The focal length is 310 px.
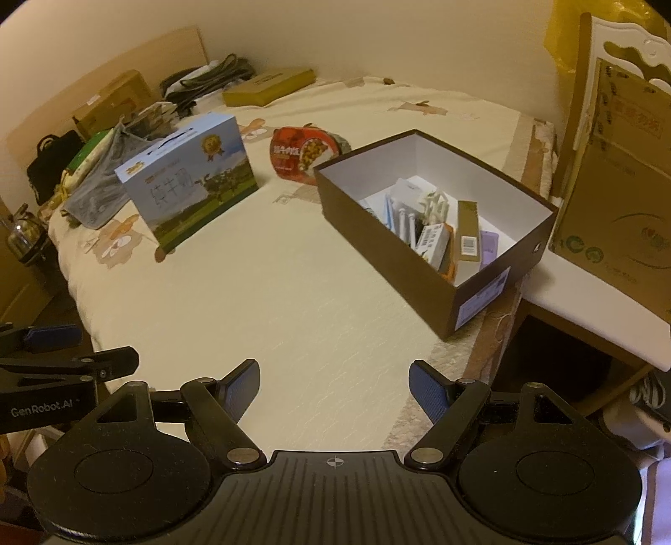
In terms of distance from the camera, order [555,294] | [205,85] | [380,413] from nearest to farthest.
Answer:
[380,413] < [555,294] < [205,85]

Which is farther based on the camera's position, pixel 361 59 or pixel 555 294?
pixel 361 59

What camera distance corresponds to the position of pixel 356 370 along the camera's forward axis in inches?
16.04

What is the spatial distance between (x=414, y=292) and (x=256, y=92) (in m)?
1.167

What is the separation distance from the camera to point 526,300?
49.5cm

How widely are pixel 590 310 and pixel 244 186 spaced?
783mm

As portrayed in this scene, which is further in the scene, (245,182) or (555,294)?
(245,182)

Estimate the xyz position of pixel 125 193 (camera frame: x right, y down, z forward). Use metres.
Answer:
(-0.726, -0.337, 0.882)

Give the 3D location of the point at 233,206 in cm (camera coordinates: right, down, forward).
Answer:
(-23.3, -19.5, 68.7)

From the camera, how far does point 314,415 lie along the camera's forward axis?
376 millimetres

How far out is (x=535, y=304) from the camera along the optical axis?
0.489 metres

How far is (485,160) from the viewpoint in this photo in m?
0.664

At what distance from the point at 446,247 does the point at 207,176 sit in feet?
1.634

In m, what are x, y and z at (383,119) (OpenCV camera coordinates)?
(0.158, -0.540, 0.878)

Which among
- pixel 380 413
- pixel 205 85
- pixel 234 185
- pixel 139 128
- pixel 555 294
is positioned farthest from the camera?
pixel 205 85

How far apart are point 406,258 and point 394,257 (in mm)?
34

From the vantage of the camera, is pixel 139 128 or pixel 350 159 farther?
pixel 139 128

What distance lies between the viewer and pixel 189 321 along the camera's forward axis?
50.1 cm

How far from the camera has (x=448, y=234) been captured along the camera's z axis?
1.582 feet

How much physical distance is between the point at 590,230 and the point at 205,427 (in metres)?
0.644

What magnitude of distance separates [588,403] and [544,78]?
41.24 inches

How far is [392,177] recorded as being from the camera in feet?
2.047

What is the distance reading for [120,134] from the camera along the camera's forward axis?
0.977 metres
